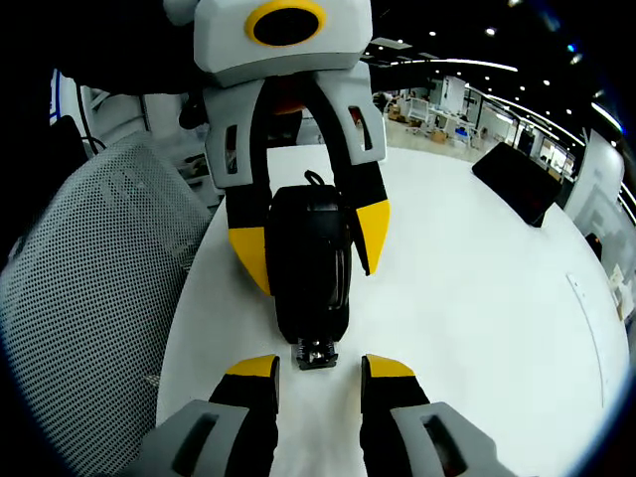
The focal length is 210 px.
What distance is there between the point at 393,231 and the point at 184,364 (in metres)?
0.24

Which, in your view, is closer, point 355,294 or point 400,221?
point 355,294

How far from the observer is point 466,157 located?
95.10 inches

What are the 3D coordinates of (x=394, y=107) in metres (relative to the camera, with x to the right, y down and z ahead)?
(1.324, -2.594, 2.969)

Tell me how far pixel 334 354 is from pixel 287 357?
0.04 metres

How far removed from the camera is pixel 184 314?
148 millimetres

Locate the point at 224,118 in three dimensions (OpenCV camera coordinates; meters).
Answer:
(-0.052, -0.072, 0.088)

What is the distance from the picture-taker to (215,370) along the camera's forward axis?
0.391ft

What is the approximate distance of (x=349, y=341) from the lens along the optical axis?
14.1 centimetres

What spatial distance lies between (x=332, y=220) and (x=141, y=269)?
0.19 metres

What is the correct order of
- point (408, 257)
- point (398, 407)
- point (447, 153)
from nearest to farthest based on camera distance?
point (398, 407), point (408, 257), point (447, 153)

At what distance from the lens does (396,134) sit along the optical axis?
2634 mm

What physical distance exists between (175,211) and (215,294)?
12.7 centimetres

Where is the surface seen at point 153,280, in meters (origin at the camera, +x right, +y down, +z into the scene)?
(-0.166, 0.029, 0.160)

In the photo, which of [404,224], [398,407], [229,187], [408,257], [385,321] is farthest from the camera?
[404,224]

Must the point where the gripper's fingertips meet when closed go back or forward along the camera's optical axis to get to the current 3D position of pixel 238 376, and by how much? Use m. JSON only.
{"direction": "back", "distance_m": 0.049}

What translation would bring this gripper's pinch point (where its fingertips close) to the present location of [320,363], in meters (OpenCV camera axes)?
(-0.004, 0.008, -0.007)

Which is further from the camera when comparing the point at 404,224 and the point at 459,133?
the point at 459,133

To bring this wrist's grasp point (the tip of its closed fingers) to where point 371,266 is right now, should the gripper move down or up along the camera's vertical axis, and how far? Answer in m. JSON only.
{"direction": "up", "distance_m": 0.052}

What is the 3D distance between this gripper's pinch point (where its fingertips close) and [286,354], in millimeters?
30

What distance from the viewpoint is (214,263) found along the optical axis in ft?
0.62

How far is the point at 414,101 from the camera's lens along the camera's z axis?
2.49 m

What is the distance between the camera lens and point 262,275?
0.12 meters

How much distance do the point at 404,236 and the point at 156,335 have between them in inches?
11.00

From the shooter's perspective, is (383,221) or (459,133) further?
(459,133)

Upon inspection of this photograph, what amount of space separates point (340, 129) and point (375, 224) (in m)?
0.06

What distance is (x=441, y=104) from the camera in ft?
9.69
